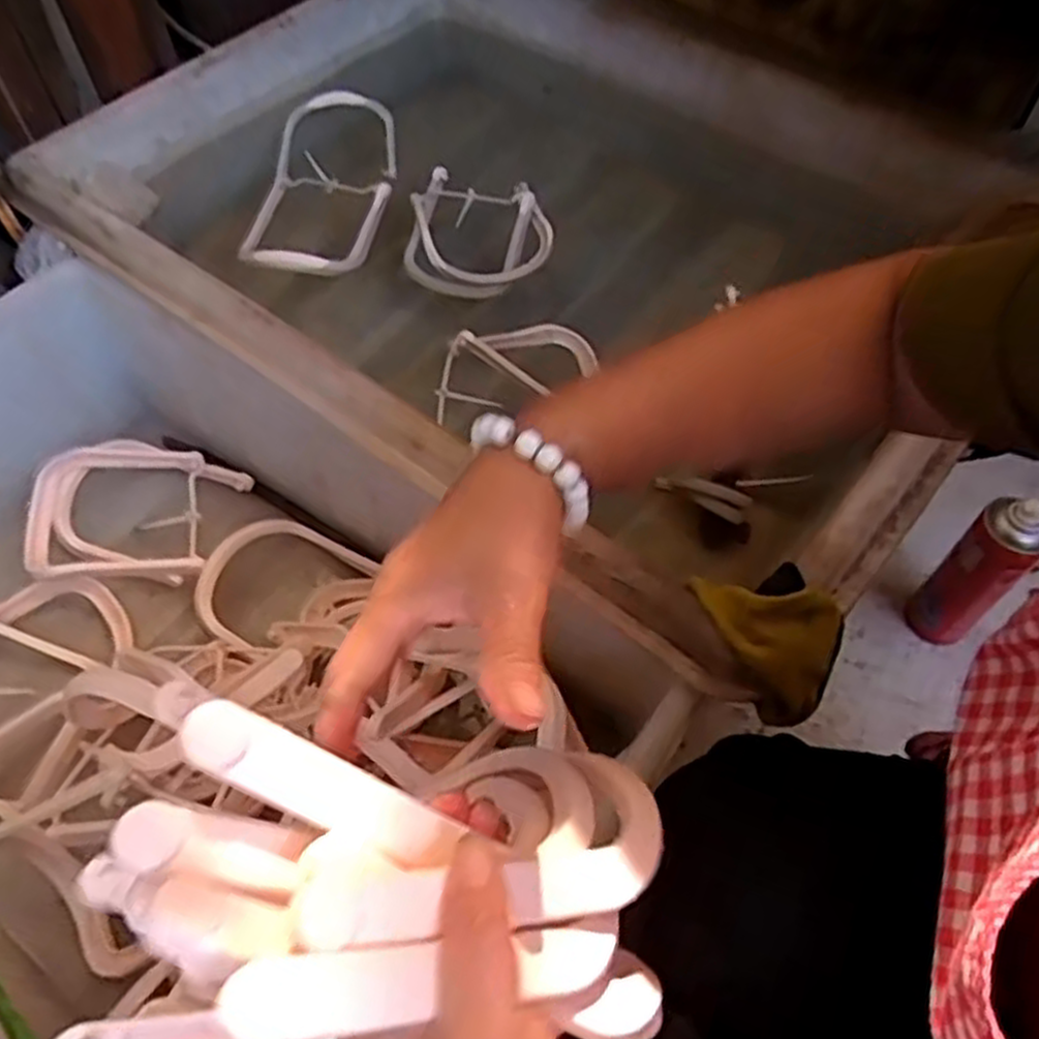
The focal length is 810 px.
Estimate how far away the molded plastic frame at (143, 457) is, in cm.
97.7
